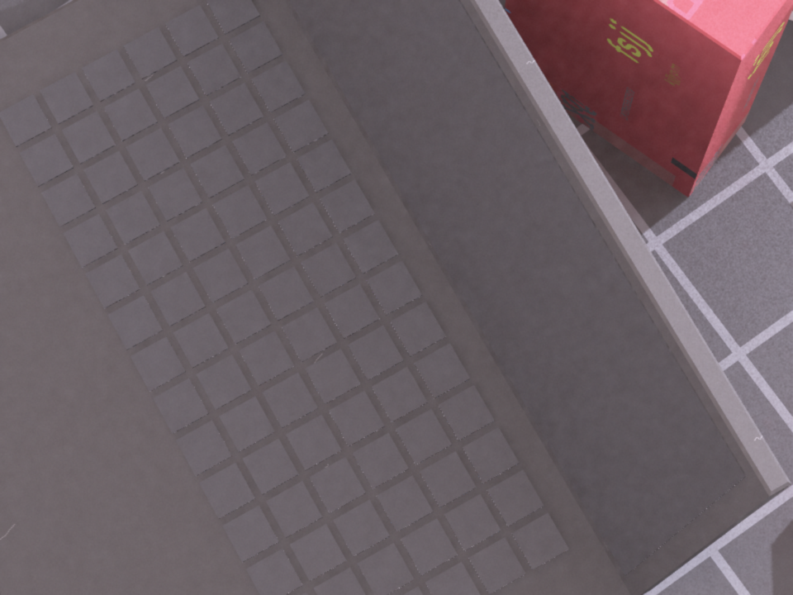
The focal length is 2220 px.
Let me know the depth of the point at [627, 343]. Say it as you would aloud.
seven hundred nine millimetres
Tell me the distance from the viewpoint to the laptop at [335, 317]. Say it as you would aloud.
eight hundred sixty-nine millimetres
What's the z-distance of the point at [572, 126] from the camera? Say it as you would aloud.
six hundred eighty-four millimetres
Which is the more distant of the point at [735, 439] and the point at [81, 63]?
the point at [81, 63]
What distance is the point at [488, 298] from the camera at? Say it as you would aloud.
eight hundred twenty-nine millimetres
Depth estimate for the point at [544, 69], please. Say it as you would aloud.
eight hundred sixty-six millimetres
